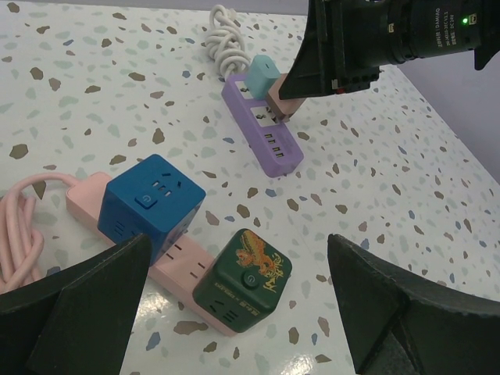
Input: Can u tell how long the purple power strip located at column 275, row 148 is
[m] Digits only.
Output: 0.160
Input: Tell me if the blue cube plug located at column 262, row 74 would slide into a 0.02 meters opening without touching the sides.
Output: no
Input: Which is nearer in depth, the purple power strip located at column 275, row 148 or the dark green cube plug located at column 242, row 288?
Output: dark green cube plug
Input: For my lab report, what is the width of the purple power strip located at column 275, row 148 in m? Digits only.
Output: 0.048
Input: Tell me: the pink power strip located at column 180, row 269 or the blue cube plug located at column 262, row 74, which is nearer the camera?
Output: pink power strip
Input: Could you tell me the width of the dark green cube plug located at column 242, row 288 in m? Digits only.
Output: 0.057
